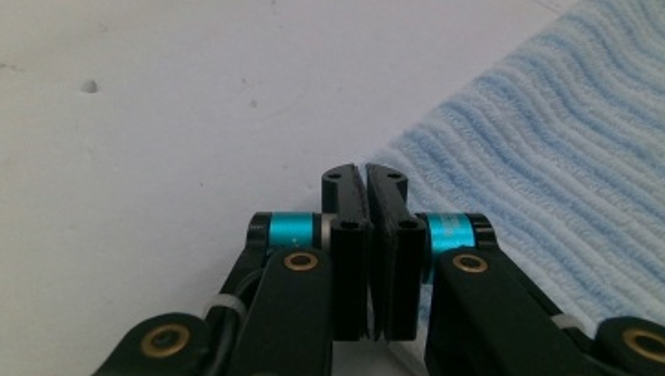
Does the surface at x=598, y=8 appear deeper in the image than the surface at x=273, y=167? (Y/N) Y
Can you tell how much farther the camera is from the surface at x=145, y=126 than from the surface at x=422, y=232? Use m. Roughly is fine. 0.06 m
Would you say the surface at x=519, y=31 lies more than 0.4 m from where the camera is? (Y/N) N
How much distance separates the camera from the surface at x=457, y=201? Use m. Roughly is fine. 0.11 m
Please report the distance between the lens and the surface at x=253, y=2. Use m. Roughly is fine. 0.18 m
